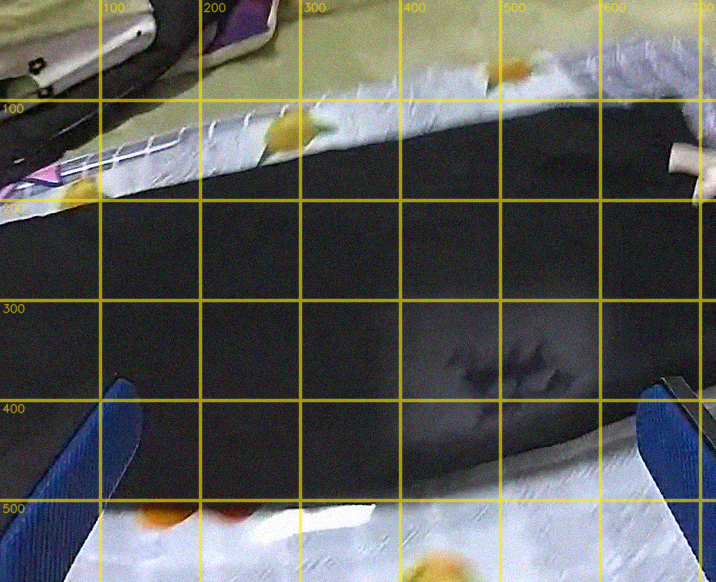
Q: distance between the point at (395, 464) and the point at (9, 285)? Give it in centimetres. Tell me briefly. Roughly 40.5cm.
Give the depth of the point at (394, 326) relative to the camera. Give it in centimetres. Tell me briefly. The point at (394, 326) sits about 36.7cm away.
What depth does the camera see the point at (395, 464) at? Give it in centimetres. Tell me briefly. About 31.4cm from the camera.
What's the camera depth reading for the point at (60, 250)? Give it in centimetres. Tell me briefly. Maybe 51.2cm.
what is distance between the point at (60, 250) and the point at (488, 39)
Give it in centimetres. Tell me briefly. About 56.8cm, straight-line.
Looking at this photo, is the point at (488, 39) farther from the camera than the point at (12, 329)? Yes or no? yes
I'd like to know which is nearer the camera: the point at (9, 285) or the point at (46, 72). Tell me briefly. The point at (9, 285).
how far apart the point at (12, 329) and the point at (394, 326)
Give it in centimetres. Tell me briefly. About 31.9cm, straight-line.
